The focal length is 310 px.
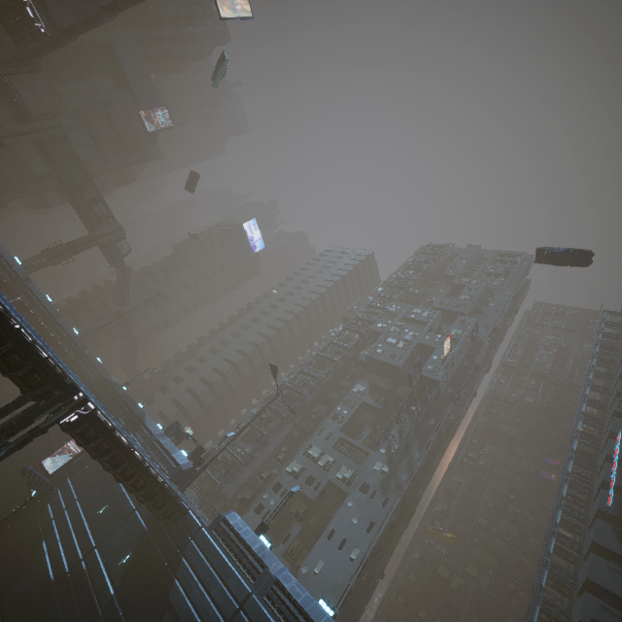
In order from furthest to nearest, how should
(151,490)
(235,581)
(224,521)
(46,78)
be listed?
(46,78) → (224,521) → (151,490) → (235,581)

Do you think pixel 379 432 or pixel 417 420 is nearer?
pixel 417 420

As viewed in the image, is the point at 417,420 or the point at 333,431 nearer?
the point at 417,420

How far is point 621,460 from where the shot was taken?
97.6 feet

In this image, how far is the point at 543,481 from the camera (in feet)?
176

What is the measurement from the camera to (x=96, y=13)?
1372 inches

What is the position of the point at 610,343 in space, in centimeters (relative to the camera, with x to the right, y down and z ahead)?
(5079, 552, 5269)

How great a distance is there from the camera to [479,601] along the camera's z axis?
4375 cm

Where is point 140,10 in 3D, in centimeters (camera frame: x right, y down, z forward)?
(-3894, -6867, 7100)

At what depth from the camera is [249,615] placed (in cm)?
1781

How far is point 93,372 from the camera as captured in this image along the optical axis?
1889 inches

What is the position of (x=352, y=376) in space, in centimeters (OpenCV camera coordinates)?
(674, 1071, 5075)

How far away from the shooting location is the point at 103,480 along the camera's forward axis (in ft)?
93.2

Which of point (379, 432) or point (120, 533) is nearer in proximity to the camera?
point (120, 533)

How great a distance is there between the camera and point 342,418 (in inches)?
1759

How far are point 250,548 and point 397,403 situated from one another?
3034 centimetres

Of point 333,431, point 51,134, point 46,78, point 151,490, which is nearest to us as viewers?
point 151,490

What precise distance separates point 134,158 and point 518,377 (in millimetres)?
99423

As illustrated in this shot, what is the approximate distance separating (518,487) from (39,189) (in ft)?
339

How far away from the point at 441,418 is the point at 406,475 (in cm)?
938

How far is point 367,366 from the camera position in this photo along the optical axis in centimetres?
5119

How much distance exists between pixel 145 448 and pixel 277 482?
16852 millimetres

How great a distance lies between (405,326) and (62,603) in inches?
1935
